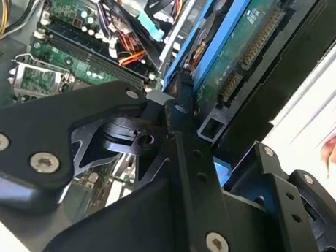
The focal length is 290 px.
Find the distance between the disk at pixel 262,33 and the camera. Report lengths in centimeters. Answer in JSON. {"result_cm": 10.5}
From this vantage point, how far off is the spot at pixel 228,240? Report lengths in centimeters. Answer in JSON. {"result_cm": 6.5}
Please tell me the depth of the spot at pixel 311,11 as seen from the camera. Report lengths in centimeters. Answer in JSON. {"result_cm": 9.4}
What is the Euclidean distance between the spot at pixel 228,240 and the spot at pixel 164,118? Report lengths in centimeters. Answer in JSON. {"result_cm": 5.9}
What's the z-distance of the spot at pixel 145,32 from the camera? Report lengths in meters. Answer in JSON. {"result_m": 0.308}
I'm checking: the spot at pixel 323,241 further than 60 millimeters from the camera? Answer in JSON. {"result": true}
